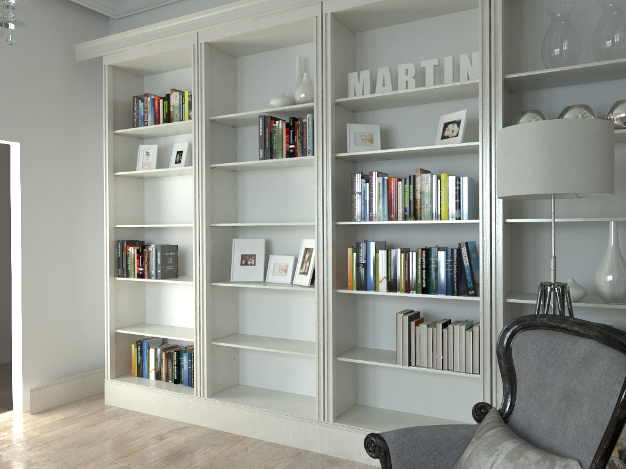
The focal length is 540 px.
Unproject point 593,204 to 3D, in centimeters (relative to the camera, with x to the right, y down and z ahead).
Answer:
(148, -16, 286)

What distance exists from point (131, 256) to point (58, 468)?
62.8 inches

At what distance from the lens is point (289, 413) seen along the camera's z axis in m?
3.39

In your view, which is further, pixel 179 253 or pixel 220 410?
pixel 179 253

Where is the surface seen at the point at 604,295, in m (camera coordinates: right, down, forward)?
(1.37, 0.29, 2.55)

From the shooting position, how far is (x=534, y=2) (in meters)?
3.00

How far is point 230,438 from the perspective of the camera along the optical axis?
3493mm

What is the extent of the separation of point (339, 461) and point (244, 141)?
89.4 inches

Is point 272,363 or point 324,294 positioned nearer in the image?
point 324,294

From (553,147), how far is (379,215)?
4.22 ft

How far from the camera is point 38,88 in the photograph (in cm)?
413

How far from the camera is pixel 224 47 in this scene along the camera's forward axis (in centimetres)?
381

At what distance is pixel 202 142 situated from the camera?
371cm

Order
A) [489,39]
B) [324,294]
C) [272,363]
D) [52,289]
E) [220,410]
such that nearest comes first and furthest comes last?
1. [489,39]
2. [324,294]
3. [220,410]
4. [272,363]
5. [52,289]

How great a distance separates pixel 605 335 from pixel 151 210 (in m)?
3.61

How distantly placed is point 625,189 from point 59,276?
3947 millimetres

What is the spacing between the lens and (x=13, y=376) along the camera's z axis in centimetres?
407

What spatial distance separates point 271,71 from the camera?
3873 mm

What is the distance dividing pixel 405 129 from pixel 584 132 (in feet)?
4.94

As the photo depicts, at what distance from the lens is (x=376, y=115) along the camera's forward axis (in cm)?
347

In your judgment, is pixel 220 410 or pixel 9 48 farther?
pixel 9 48

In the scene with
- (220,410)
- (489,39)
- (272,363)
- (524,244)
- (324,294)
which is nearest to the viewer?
(489,39)

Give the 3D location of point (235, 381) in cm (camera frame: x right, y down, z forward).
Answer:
(-58, 109, 401)
